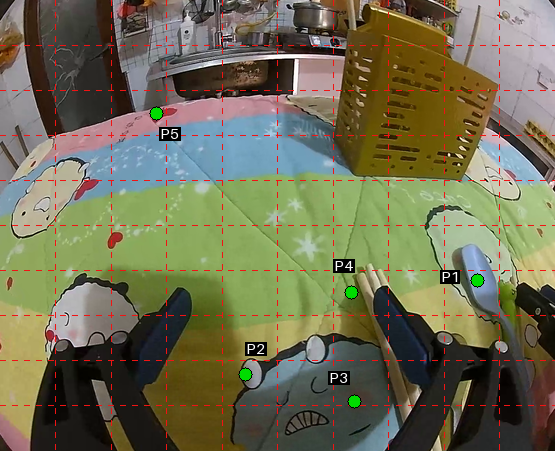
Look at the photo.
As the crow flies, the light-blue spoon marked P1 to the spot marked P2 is 16cm.
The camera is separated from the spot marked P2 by 10cm.
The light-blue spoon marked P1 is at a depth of 12cm.
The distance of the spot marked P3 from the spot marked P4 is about 6cm.
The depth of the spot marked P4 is 12cm.
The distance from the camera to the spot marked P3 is 8cm.
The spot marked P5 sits 29cm from the camera.
